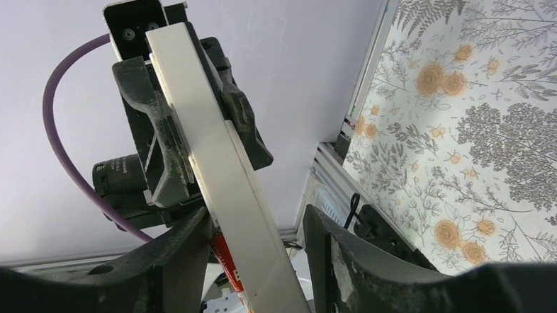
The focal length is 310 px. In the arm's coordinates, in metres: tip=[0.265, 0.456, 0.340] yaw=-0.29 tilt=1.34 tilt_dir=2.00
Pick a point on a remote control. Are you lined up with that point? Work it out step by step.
Remote control: at (234, 191)
Going straight down, the gripper lands: right of the image
Gap right in the image: about 0.021 m, after correcting for the viewing angle (in raw pixels, the point is left of the landing spot)
Gap up in the image: about 0.013 m
Image right, in the arm's axes = (cos(yaw), sin(yaw)) = (cos(-0.29), sin(-0.29)) = (0.958, -0.286)
Image up, in the arm's axes = (-sin(yaw), cos(yaw)) = (0.286, 0.958)
Move = gap right * image right + gap up * image up = 0.021 * (0.958, -0.286) + 0.013 * (0.286, 0.958) = (0.024, 0.006) m
New position = tip + move = (0.265, 0.456) + (0.024, 0.006) = (0.289, 0.462) m
Length of the move = sqrt(0.024^2 + 0.006^2) = 0.025 m
Lined up (within 0.02 m)? 0.025 >= 0.02, so no
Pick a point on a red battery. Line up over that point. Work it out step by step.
Red battery: at (229, 263)
Going straight down, the gripper lands: right of the image
Gap right in the image: about 0.015 m, after correcting for the viewing angle (in raw pixels, the point is left of the landing spot)
Gap up in the image: about -0.019 m
Image right, in the arm's axes = (cos(yaw), sin(yaw)) = (cos(-0.29), sin(-0.29)) = (0.958, -0.286)
Image up, in the arm's axes = (-sin(yaw), cos(yaw)) = (0.286, 0.958)
Move = gap right * image right + gap up * image up = 0.015 * (0.958, -0.286) + (-0.019) * (0.286, 0.958) = (0.009, -0.022) m
New position = tip + move = (0.265, 0.456) + (0.009, -0.022) = (0.274, 0.434) m
Length of the move = sqrt(0.009^2 + (-0.022)^2) = 0.024 m
Already lined up (within 0.02 m)? 0.024 >= 0.02, so no
